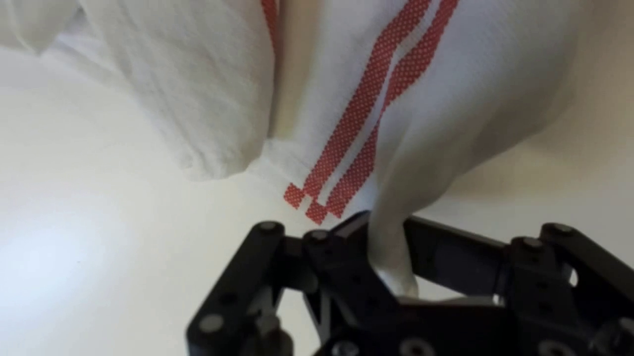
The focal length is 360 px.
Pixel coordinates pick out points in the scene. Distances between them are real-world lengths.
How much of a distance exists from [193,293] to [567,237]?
20.7cm

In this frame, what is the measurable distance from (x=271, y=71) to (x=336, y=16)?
3.6 centimetres

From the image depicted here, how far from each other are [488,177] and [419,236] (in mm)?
64

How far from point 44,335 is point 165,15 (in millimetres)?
248

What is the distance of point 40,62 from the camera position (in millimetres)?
189

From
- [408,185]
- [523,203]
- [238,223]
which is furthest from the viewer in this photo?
[238,223]

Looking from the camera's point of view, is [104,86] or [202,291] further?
[202,291]

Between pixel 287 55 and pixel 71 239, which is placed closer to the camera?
pixel 287 55

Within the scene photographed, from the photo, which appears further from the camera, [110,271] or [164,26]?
[110,271]

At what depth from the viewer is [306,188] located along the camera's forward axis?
7.25 inches

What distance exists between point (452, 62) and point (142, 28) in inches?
4.83

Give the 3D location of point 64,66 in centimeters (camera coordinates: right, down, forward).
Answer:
(-12.9, -5.8, 18.4)

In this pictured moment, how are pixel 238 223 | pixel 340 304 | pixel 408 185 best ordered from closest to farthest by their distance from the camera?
1. pixel 340 304
2. pixel 408 185
3. pixel 238 223

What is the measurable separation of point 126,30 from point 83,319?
0.675 ft

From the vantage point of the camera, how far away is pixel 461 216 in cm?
18.7

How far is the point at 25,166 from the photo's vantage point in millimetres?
212

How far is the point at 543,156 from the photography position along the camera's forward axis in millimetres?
169

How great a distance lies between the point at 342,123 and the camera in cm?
16.6

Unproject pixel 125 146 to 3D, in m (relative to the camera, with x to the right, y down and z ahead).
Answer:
(-0.108, -0.018, 0.202)

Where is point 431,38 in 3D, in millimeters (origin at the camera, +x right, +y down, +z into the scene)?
(42, -53, 137)

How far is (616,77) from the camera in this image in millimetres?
154

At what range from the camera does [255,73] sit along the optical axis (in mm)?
156

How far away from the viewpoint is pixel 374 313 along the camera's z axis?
8.9 cm
